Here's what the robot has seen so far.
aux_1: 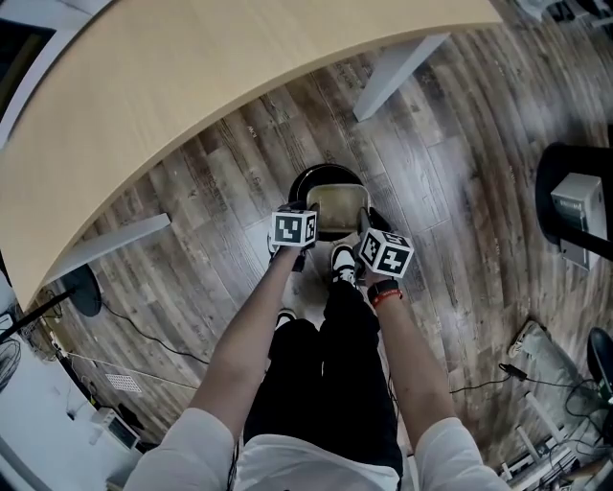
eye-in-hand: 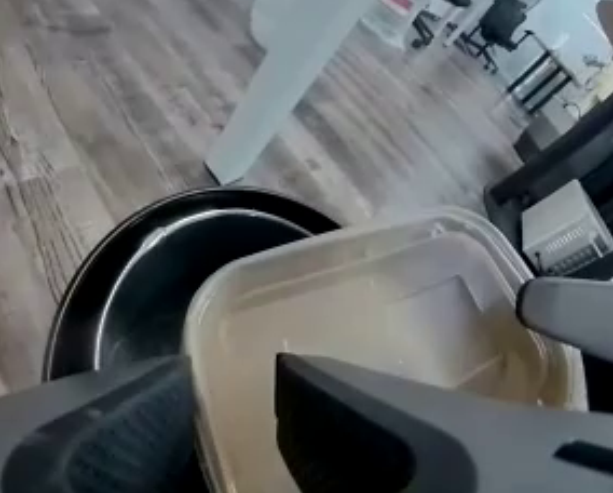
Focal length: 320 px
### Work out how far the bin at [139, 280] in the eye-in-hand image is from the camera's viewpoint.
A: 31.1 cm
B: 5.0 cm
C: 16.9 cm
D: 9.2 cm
C

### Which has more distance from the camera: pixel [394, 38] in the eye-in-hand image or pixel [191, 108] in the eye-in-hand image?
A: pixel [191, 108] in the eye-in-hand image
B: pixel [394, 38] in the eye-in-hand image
B

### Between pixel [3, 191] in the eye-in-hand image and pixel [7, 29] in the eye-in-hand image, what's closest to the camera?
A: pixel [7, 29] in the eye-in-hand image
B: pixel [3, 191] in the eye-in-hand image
B

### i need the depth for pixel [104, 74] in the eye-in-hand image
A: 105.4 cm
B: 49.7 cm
B

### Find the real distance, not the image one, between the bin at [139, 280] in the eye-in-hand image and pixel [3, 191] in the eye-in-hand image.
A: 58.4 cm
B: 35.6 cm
B

